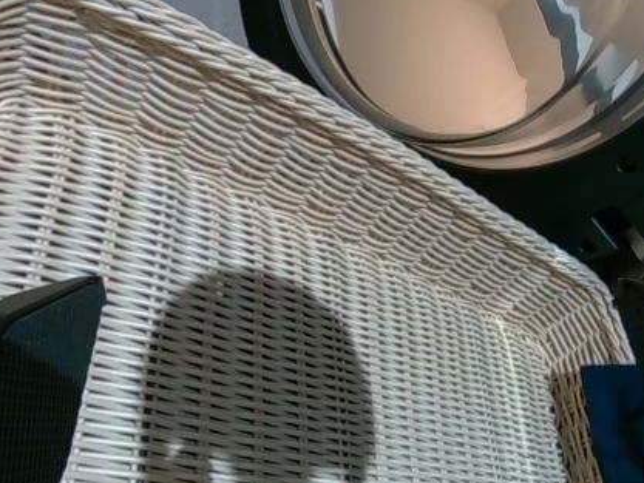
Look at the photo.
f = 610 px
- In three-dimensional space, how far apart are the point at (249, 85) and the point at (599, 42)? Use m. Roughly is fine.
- about 0.20 meters
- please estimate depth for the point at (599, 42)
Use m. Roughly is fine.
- about 0.34 meters
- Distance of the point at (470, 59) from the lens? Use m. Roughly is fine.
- about 0.40 meters
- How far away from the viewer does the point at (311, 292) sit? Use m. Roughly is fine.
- about 0.32 meters
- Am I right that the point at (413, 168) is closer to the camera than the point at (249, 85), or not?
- nope
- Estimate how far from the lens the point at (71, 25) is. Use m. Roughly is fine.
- about 0.24 meters
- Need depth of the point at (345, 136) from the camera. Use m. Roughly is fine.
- about 0.31 meters
